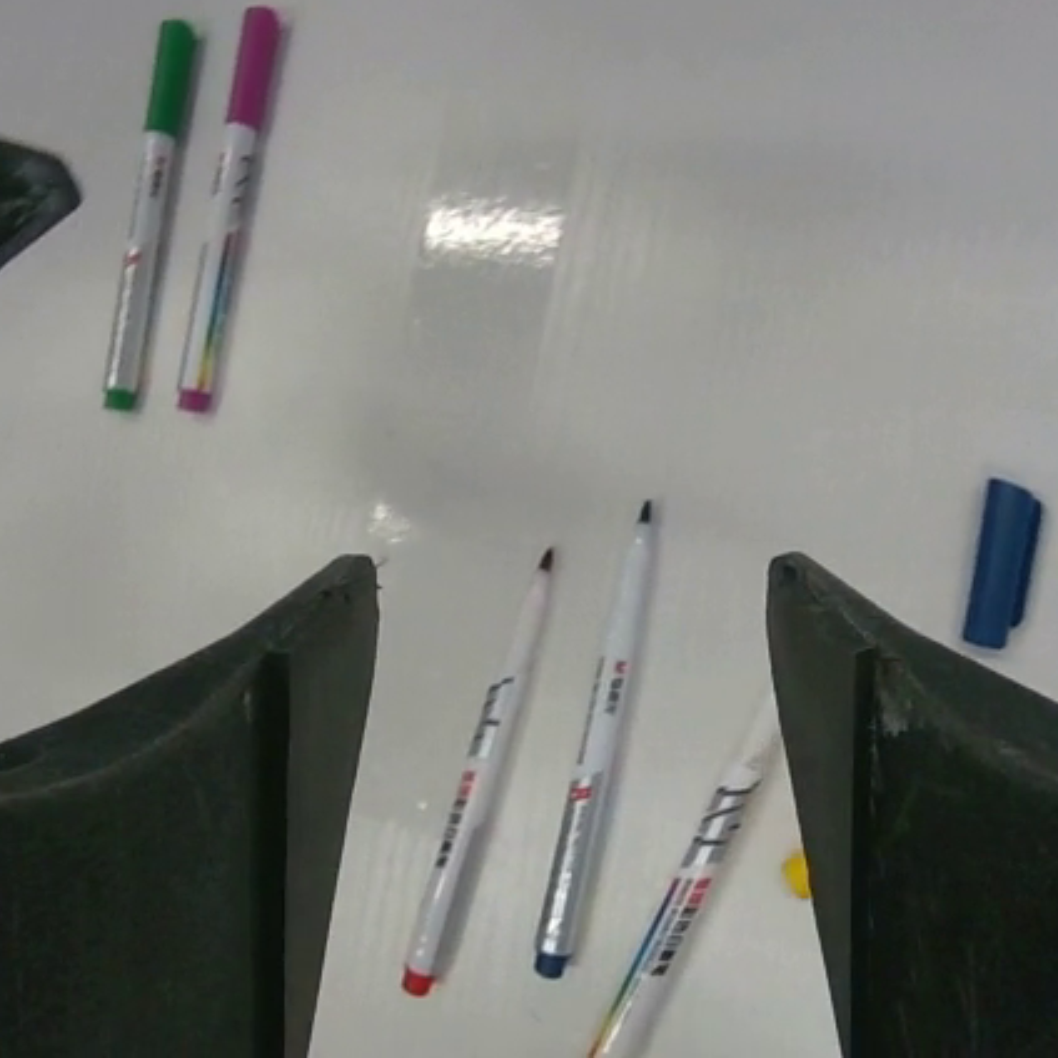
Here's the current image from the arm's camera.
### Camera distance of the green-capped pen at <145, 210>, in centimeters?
34.3

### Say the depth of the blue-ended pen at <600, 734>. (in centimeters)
27.1

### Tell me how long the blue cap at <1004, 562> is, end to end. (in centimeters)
4.1

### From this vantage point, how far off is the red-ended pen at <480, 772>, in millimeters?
285

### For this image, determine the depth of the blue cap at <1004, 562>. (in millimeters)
240

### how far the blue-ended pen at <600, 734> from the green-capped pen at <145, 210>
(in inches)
9.4

